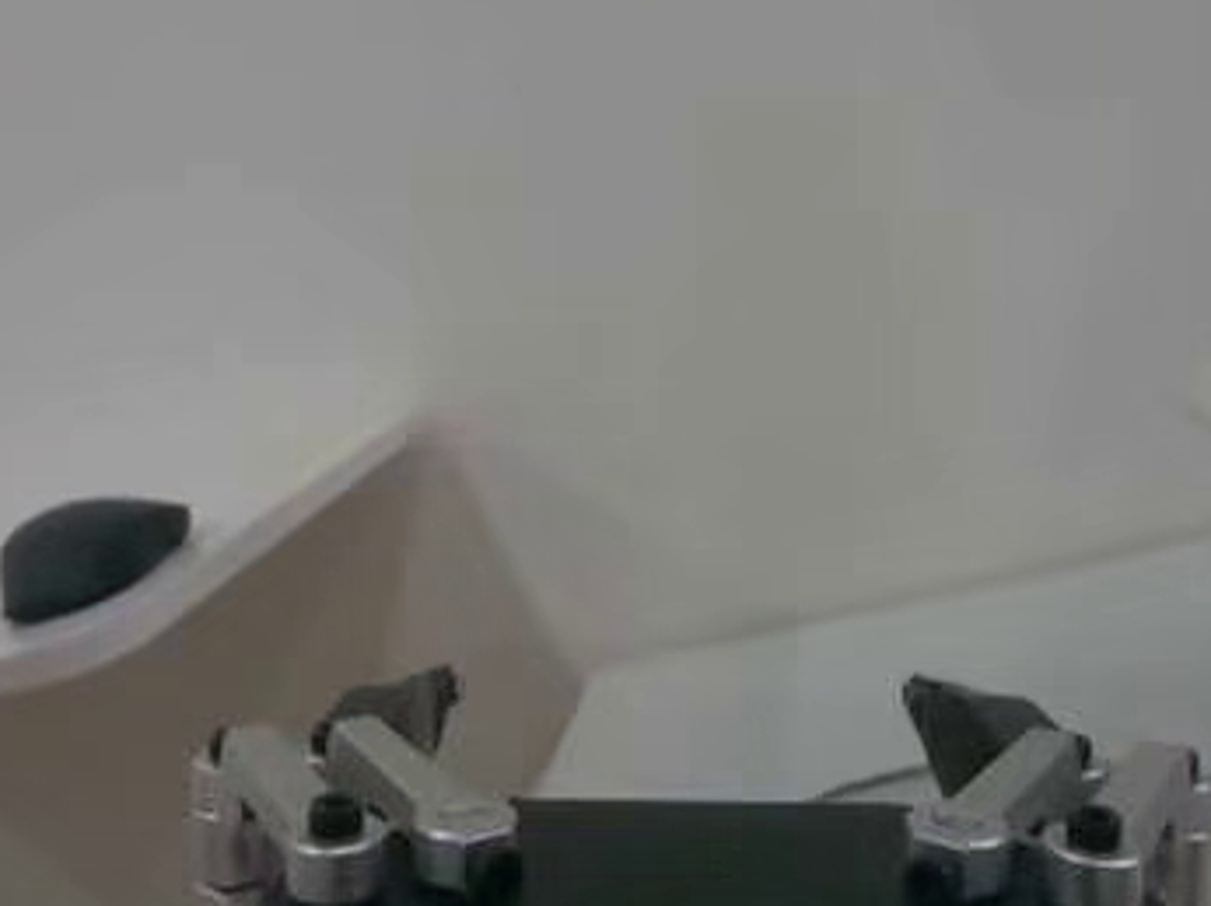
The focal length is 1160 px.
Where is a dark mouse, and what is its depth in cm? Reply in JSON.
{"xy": [85, 547], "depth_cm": 53.2}
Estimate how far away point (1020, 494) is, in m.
0.708
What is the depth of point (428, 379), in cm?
77.1
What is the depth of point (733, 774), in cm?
60.9
